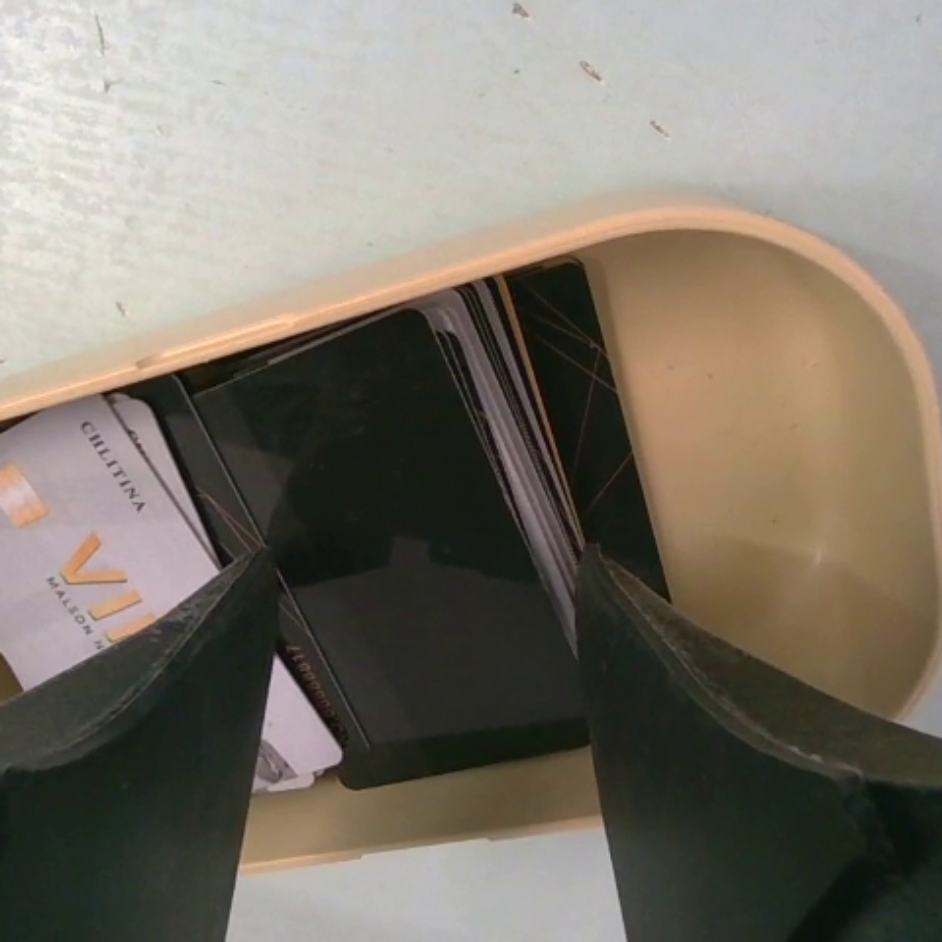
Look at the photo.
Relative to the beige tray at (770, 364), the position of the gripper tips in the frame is lower.
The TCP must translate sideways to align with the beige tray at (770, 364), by 63 mm right.
